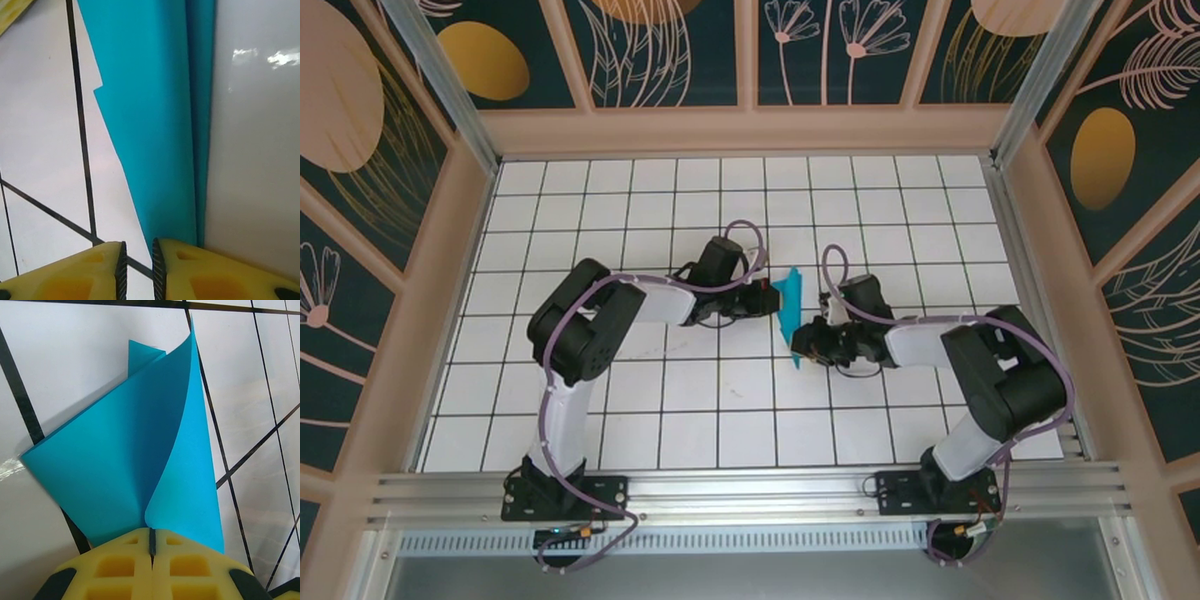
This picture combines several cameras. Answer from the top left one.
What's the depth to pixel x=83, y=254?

3.1 in

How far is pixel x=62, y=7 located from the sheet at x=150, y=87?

2.1 in

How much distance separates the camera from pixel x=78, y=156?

4.8 in

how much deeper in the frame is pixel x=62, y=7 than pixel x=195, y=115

1.2 in

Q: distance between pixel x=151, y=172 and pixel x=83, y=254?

1.1 in

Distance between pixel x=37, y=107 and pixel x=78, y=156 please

1.4 in

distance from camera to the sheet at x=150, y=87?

3.2 in

